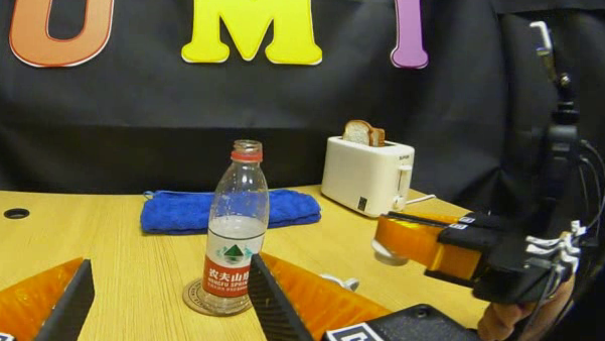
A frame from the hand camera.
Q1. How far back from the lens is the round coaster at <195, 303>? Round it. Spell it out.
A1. Thirty-two centimetres

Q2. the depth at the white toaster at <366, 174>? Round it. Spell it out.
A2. Sixty-four centimetres

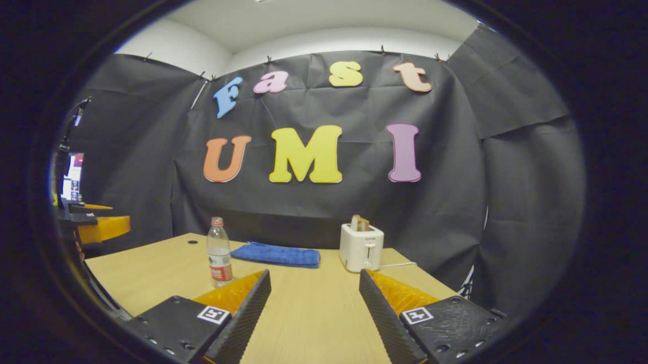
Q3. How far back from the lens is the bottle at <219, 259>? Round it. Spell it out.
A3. Thirty-four centimetres

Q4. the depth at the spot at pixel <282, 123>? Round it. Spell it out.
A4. Eighty-eight centimetres

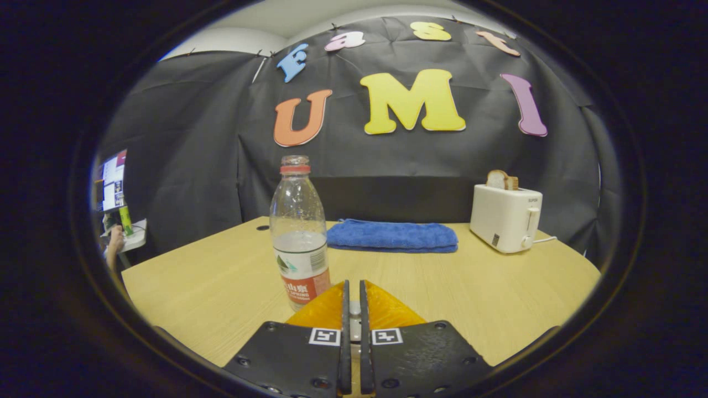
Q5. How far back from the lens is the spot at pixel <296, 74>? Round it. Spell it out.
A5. Sixty-eight centimetres

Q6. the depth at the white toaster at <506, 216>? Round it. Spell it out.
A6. Twenty-nine centimetres

